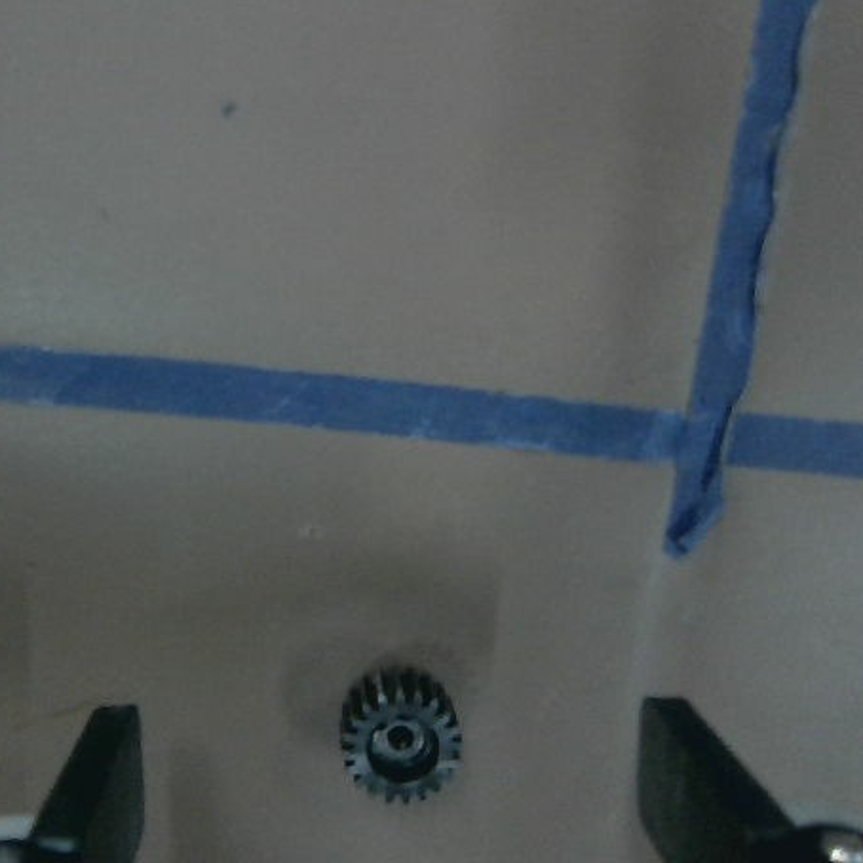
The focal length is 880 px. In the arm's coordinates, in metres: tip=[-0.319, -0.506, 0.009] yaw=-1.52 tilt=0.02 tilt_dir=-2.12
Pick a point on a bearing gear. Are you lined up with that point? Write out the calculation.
Bearing gear: pixel (402, 734)
Spot straight below the gripper: (385, 726)
Error right in the image ~ 0.004 m
Error up in the image ~ -0.002 m
Image right, in the arm's axes = (cos(yaw), sin(yaw)) = (cos(-1.52), sin(-1.52)) = (0.051, -0.999)
Image up, in the arm's axes = (-sin(yaw), cos(yaw)) = (0.999, 0.051)
Move = error right * image right + error up * image up = 0.004 * (0.051, -0.999) + (-0.002) * (0.999, 0.051) = (-0.002, -0.004) m
Target = tip + move = (-0.319, -0.506) + (-0.002, -0.004) = (-0.321, -0.510) m
Length of the move = sqrt((-0.002)**2 + (-0.004)**2) = 0.004 m
Lined up (within 0.02 m)? 0.004 < 0.02, so yes
